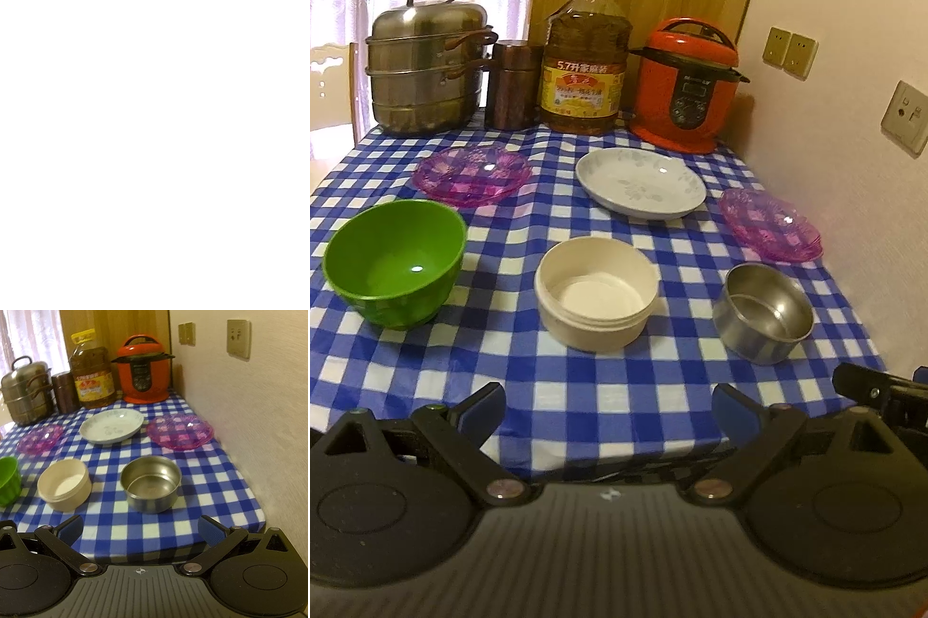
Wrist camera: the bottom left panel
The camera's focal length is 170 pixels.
How far back from the lens is the blue-and-white checked tablecloth at [219, 480]? 0.38 meters
How far back from the lens is the spot at pixel [92, 341]? 0.57 meters
How far back from the lens is the small stainless-steel bowl at [150, 483]? 0.37 meters
How far back from the lens is the red electric pressure cooker at [143, 371]? 0.60 meters
How far back from the lens is the spot at pixel [254, 511]? 0.31 meters
How far back from the lens is the spot at pixel [147, 400]? 0.70 meters
Is the spot at pixel [14, 574] nearer to the camera than the spot at pixel [164, 412], or the other way round? The spot at pixel [14, 574]
